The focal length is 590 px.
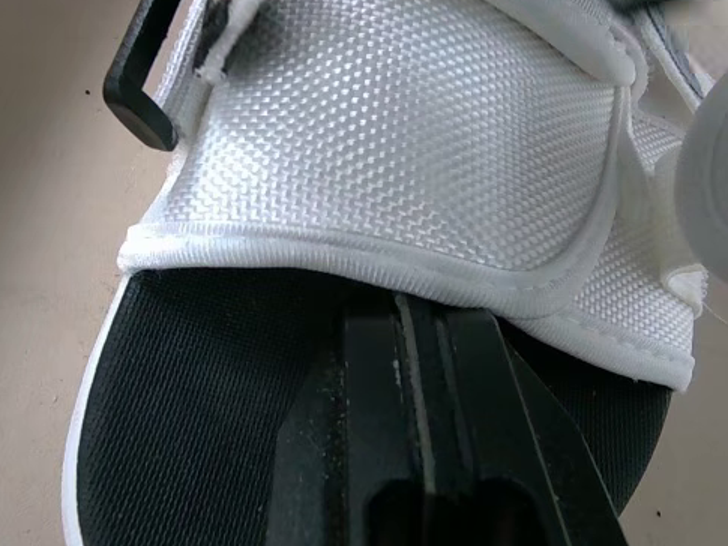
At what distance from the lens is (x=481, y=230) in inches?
3.31

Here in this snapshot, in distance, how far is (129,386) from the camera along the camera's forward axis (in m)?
0.085

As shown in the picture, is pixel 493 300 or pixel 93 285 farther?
pixel 93 285

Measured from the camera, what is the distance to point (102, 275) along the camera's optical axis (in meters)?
0.118

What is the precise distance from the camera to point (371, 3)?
8.4 centimetres

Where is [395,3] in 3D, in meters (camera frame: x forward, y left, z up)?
(0.085, -0.005, 0.040)

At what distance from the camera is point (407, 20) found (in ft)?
0.280

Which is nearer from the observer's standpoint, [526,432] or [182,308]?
[526,432]

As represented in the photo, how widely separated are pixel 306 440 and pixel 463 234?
0.119 ft

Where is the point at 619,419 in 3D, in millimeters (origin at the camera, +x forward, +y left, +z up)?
(102, -44, -25)

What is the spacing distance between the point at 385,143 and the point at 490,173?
17 mm

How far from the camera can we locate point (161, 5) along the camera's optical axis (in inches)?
3.13

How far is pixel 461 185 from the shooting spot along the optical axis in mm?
84

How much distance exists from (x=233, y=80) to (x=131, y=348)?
42 millimetres

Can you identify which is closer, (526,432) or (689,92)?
(526,432)

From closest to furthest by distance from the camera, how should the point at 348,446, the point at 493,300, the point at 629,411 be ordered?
1. the point at 348,446
2. the point at 493,300
3. the point at 629,411

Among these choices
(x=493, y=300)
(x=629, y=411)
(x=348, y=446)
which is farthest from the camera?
(x=629, y=411)

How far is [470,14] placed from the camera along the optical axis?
0.090 metres

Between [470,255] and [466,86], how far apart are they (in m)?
0.026

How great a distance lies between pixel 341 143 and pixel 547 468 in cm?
4.7

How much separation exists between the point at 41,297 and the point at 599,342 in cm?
10.4

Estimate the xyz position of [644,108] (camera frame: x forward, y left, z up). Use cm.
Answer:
(12.1, -5.9, 3.5)

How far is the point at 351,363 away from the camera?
0.217 ft
